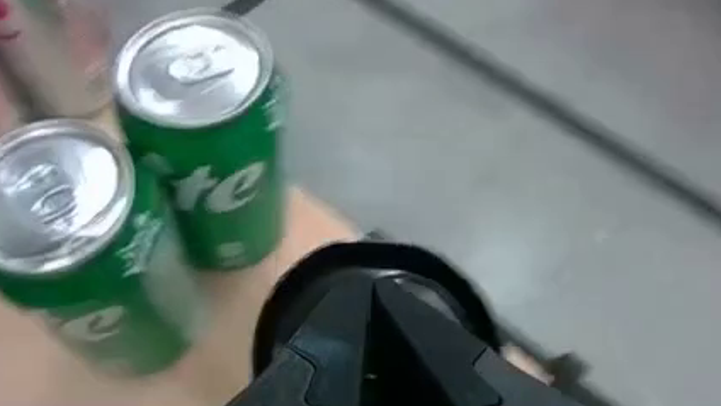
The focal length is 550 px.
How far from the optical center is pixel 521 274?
138.1cm

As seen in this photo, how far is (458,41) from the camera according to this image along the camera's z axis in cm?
173.9

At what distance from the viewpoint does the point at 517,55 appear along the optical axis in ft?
5.676

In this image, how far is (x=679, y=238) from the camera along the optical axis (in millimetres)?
1467

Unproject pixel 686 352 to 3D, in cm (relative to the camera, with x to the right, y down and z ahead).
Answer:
(76.0, 35.0, 132.6)

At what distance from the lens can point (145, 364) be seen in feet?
0.779

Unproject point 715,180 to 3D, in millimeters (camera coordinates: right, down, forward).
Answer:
(968, -60, 1563)

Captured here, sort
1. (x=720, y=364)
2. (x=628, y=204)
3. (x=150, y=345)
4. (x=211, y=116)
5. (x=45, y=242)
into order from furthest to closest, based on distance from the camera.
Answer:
(x=628, y=204), (x=720, y=364), (x=150, y=345), (x=211, y=116), (x=45, y=242)

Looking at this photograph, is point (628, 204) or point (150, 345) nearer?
point (150, 345)

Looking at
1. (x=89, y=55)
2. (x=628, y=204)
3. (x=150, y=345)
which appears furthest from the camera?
(x=628, y=204)

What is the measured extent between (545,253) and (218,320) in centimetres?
126.2

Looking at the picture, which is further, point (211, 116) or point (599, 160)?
point (599, 160)

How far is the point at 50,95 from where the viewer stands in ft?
0.957

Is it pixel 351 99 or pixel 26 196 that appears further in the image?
pixel 351 99

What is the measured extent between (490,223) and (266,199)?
126.2cm

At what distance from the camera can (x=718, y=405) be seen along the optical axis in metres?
1.273

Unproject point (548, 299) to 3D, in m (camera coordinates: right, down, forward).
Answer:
(0.450, 0.234, 1.355)

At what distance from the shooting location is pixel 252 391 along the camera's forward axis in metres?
0.062

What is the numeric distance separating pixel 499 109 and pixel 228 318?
1.465 meters

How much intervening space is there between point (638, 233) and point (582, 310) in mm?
281

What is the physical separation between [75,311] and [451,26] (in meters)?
1.744

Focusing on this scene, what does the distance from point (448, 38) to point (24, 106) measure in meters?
1.591

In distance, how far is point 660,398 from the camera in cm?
126.9
